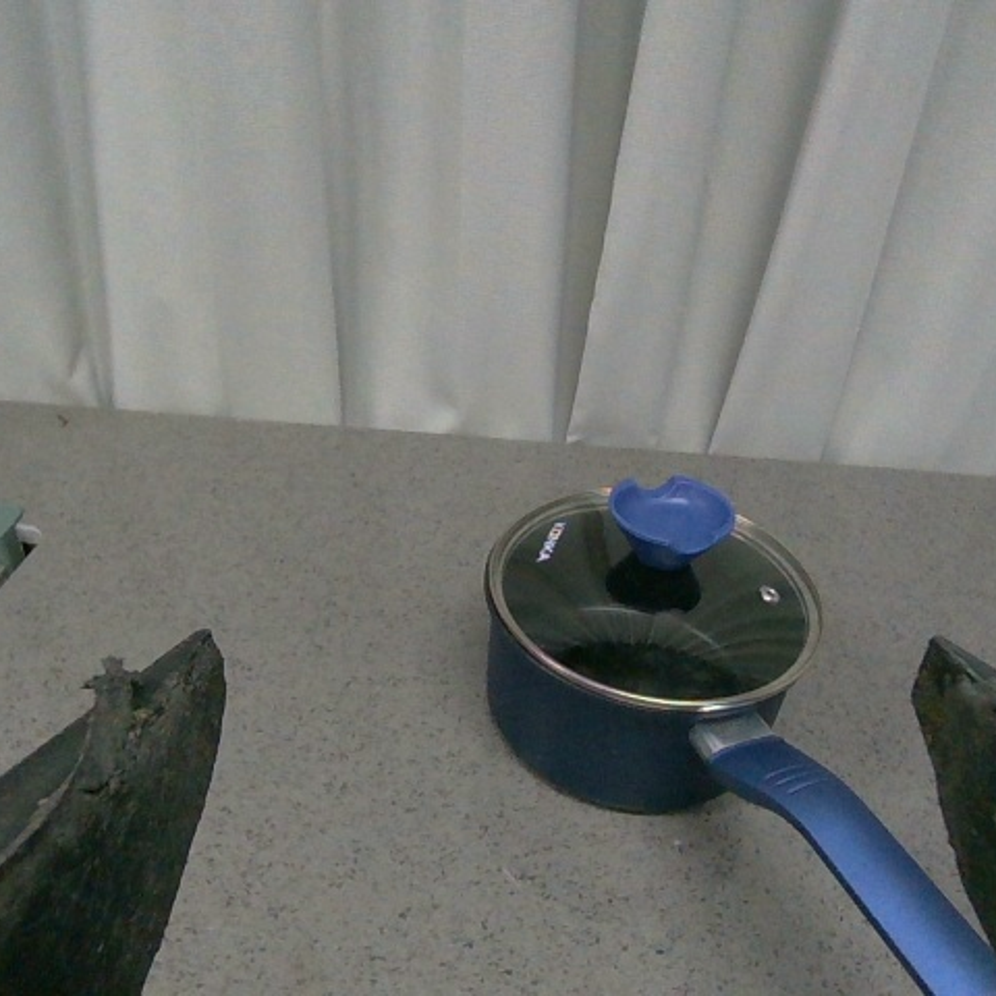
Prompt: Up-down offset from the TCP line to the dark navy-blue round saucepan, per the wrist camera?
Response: Down 8.6in

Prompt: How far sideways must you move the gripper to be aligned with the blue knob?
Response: Right 3.2in

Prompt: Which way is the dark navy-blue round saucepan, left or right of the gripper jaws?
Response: Right

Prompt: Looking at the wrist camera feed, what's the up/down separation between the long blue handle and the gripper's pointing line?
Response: Down 7.2in

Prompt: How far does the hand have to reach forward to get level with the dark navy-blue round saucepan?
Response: Approximately 7.9in

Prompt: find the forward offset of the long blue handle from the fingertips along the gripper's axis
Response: Approximately 4.4in

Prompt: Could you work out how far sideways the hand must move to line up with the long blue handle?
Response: Right 4.5in

